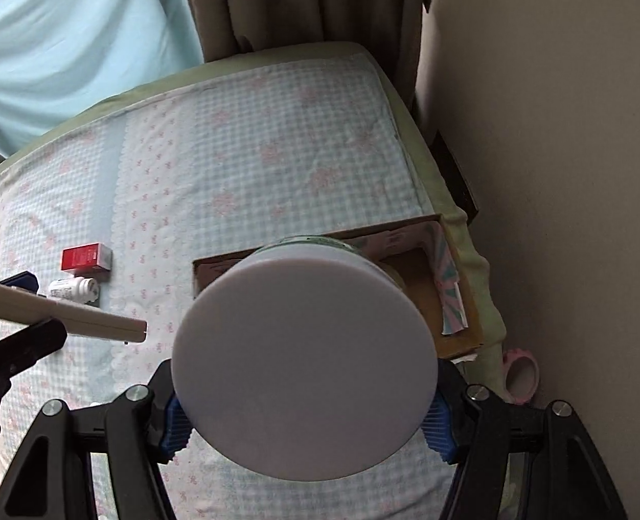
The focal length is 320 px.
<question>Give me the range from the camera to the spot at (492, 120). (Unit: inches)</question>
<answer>About 19.8 in from the camera.</answer>
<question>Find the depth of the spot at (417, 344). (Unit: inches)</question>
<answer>Its depth is about 2.7 in.</answer>
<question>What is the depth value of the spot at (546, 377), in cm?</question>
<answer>Its depth is about 44.2 cm.</answer>
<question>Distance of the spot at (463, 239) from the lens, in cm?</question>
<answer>47.6 cm, roughly.</answer>
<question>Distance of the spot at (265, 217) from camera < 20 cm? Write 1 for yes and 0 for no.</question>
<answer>0</answer>
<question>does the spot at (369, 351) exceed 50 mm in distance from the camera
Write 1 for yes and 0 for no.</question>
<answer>1</answer>
